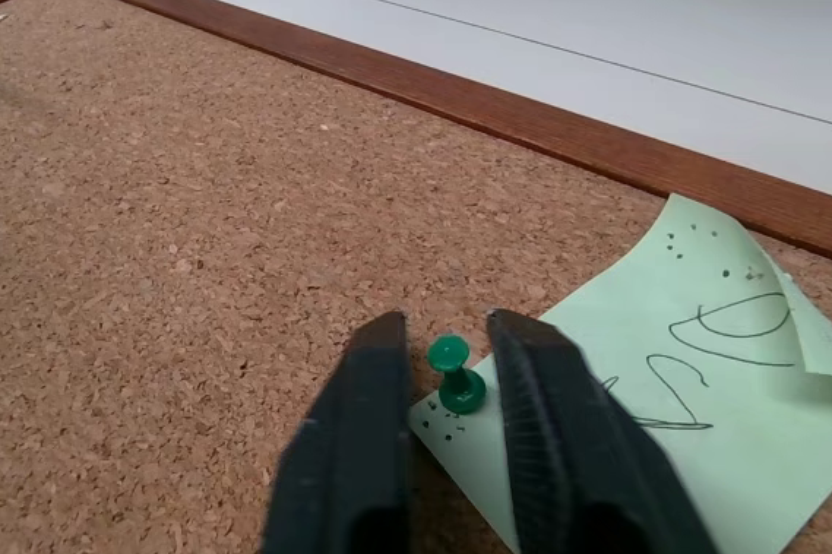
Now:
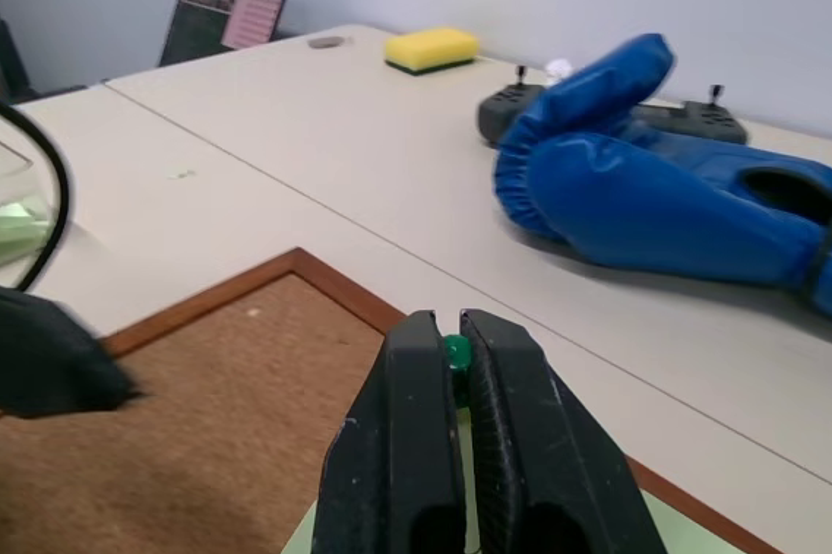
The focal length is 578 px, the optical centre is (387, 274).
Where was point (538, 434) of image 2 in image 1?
on the gripper
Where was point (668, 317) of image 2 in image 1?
out of view
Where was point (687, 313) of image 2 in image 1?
out of view
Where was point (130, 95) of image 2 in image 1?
out of view
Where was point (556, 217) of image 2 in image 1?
out of view
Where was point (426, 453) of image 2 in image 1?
on the gripper
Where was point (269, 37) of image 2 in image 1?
out of view
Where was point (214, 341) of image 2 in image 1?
out of view
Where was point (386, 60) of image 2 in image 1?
out of view
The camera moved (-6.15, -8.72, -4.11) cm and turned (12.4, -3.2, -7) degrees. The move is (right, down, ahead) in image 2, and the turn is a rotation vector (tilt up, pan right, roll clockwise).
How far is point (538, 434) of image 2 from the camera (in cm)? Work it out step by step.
In image 1: it moves with the camera, so can't triangulate
Depth by eye ≈ 6.6 cm
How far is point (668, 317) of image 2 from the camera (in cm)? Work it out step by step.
In image 1: out of view, so can't triangulate
Depth by eye ≈ 29.8 cm
